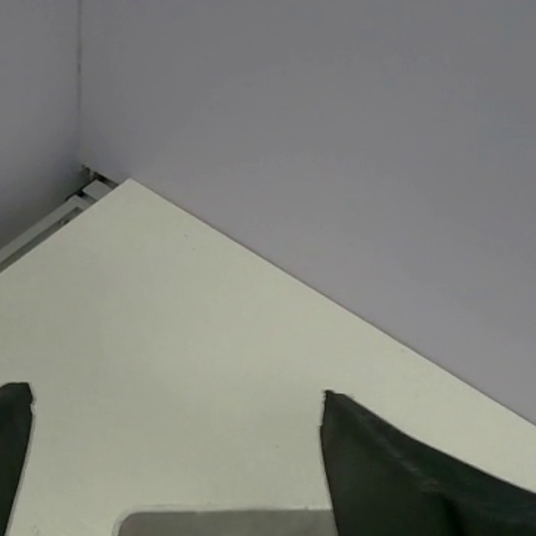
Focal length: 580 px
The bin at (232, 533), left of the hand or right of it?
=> The bin at (232, 533)? right.
